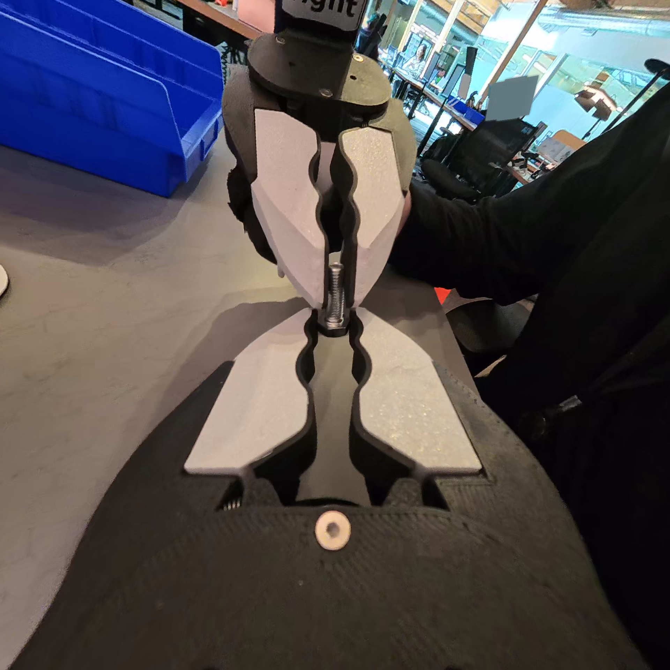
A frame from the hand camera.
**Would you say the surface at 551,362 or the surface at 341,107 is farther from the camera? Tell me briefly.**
That would be the surface at 551,362.

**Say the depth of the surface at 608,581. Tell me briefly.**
That's 0.216 metres.

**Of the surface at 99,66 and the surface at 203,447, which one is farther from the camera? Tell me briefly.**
The surface at 99,66, it's more distant.

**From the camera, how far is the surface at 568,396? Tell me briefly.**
The camera is 0.254 metres from the surface at 568,396.

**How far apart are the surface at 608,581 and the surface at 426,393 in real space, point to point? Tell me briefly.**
Somewhere around 0.286 metres.

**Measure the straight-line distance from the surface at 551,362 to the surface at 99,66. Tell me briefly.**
Around 0.451 metres, point to point.

